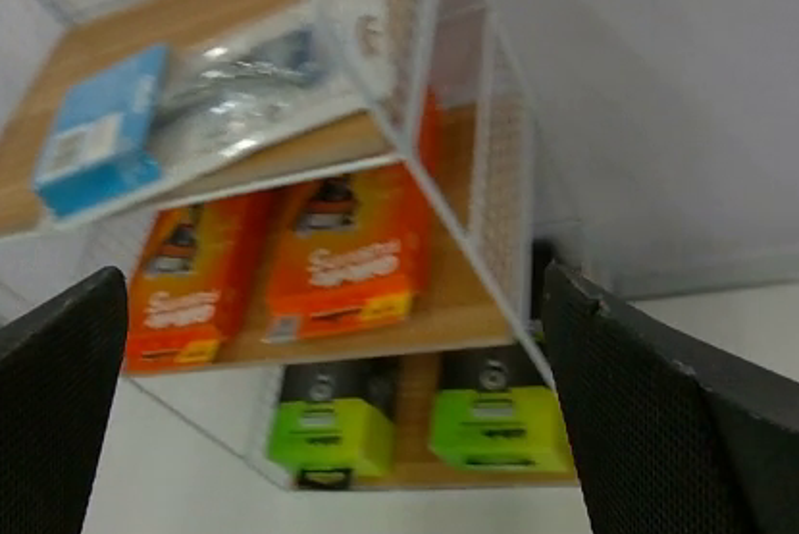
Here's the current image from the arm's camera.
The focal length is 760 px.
end effector approach offset of the blue pack at 93,159:
0.159 meters.
the blue pack at 93,159 left-right offset from the gripper axis:
0.114 meters left.
